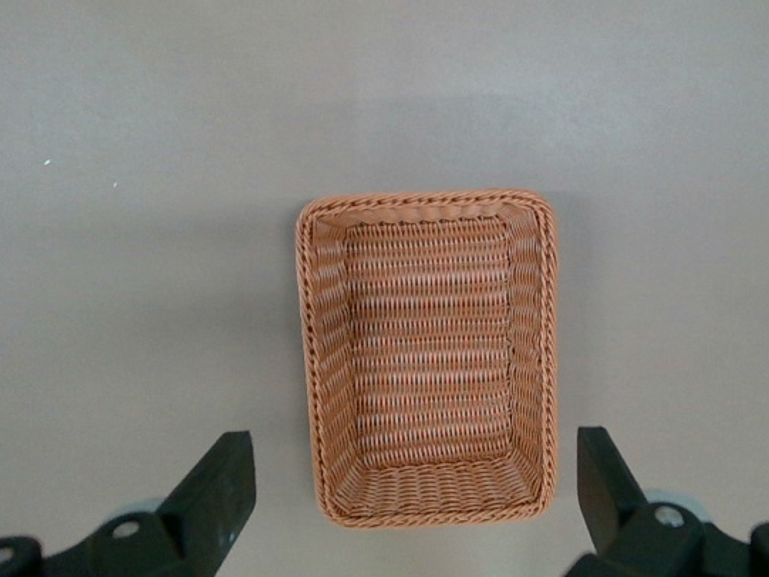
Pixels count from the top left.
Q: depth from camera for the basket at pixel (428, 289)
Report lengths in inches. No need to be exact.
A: 23 in.
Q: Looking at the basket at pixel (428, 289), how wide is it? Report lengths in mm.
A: 244 mm.
